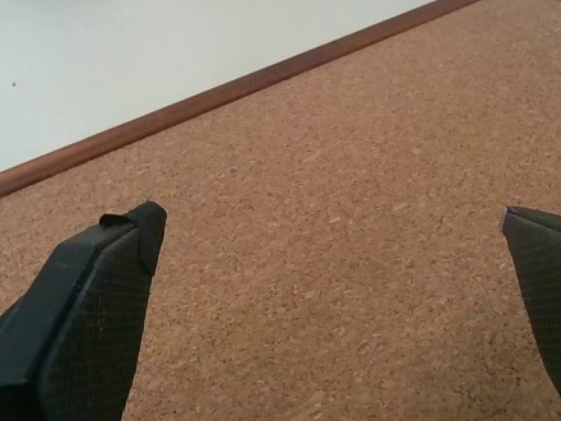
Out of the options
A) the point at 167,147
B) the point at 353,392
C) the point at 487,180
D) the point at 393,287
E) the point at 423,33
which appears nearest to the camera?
the point at 353,392

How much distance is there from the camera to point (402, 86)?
256 millimetres

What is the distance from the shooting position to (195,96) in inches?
10.90

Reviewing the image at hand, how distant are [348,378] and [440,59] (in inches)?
7.71

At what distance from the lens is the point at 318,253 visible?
181 millimetres

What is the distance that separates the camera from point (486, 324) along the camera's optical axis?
151 mm

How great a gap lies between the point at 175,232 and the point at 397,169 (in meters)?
0.094

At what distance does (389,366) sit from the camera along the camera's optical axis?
0.146 meters

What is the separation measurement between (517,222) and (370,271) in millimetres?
80

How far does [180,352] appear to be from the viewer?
6.28 inches

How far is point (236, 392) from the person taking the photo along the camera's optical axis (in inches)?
5.81

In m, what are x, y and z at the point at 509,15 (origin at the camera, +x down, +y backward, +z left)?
(-0.121, -0.301, -0.143)

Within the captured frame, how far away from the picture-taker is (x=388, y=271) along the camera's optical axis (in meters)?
0.171

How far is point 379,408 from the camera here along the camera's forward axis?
5.43 inches

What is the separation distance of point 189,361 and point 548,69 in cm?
22.4

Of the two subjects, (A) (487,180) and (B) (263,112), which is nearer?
(A) (487,180)

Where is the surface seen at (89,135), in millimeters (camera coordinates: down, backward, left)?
(-42, -285, 108)

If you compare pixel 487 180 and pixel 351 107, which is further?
pixel 351 107

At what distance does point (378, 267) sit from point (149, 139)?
0.457 feet

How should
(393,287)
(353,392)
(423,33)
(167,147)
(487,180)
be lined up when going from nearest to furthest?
1. (353,392)
2. (393,287)
3. (487,180)
4. (167,147)
5. (423,33)

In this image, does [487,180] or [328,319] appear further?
[487,180]

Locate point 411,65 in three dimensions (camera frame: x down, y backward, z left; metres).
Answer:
(-0.080, -0.271, -0.072)
